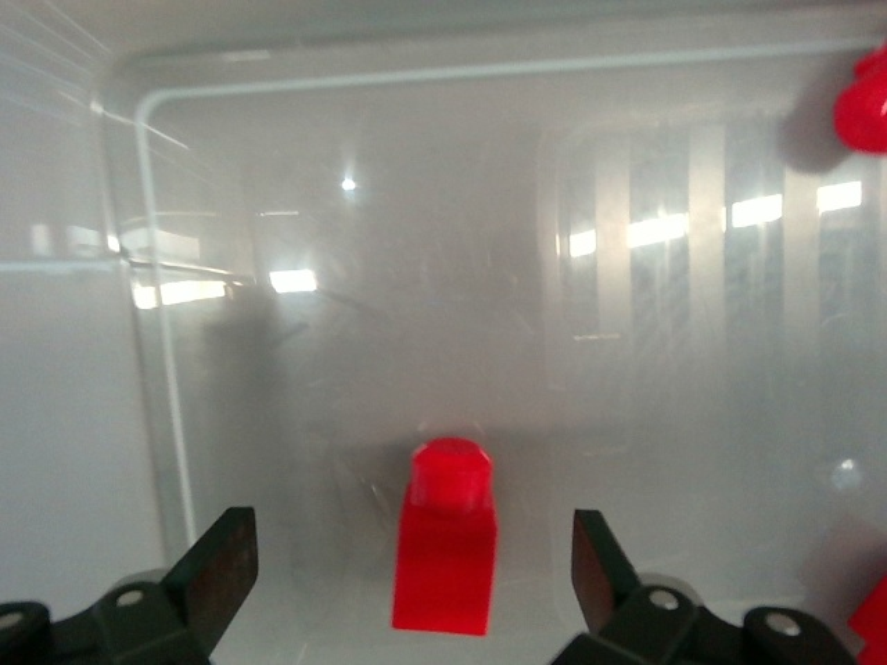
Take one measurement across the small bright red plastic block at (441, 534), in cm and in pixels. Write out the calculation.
True span: about 3.0 cm
Edge pixels: (399, 531), (495, 539)
Span in pixels = sqrt((495 - 399)^2 + (539 - 531)^2) = 96 px
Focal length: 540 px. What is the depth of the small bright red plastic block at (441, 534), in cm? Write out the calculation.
Depth = focal length * true span / span in pixels = 540 * 3.0 / 96 = 16.9 cm
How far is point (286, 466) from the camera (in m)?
0.201
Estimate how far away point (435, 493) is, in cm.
16.9
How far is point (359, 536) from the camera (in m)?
0.203
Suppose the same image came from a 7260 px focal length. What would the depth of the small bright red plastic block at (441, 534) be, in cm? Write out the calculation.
Depth = focal length * true span / span in pixels = 7260 * 3.0 / 96 = 226.9 cm
